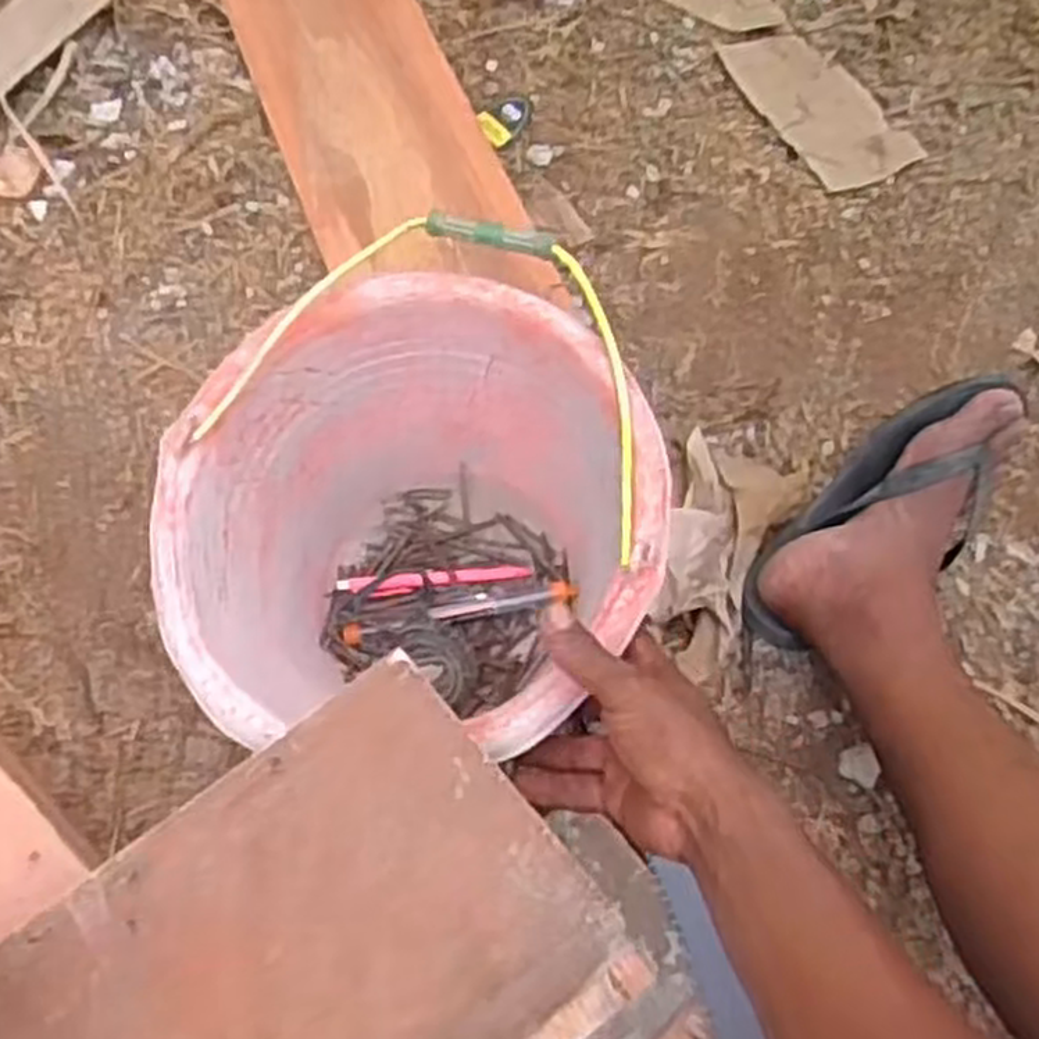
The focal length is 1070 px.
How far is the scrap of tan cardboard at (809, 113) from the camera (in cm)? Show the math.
Opposite edges: (756, 38), (883, 180)
Physical span ≈ 19.7 cm
Apparent span = √((883 − 756)² + (180 − 38)²) = 191 px
Distance = focal length × physical span / apparent span = 1070 × 19.7 / 191 = 110.4 cm
